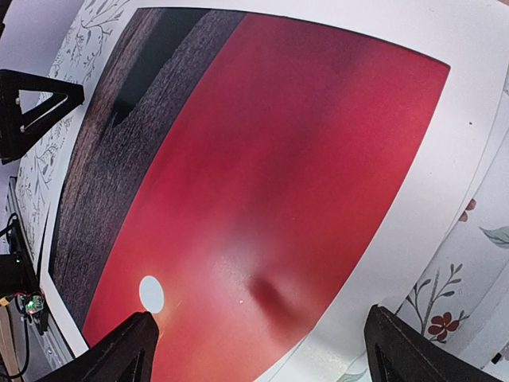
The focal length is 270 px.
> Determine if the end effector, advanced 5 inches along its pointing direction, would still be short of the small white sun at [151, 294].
no
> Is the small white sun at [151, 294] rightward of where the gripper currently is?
no
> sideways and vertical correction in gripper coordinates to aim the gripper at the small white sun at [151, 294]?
left: 2.7 inches, then down: 1.5 inches
